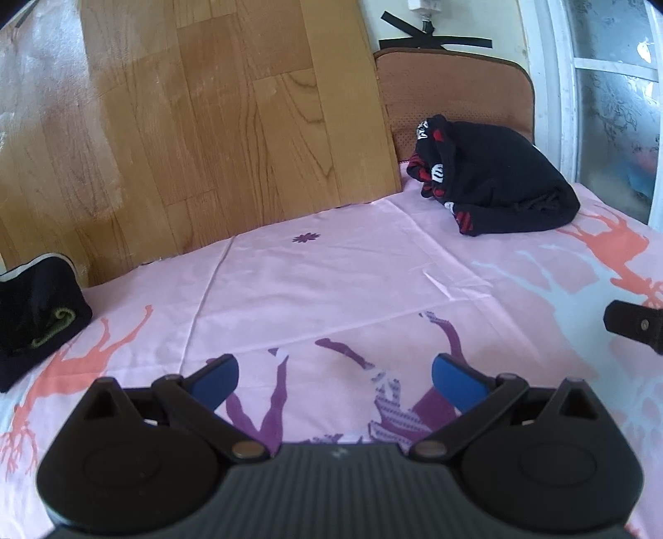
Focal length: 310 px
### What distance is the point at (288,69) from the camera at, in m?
~0.339m

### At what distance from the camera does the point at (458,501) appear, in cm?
~4.2cm

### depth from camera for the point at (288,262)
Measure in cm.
~31.0cm

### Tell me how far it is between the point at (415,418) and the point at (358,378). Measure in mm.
~42mm

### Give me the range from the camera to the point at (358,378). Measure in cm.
~17.1cm

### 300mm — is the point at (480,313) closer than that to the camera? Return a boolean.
true

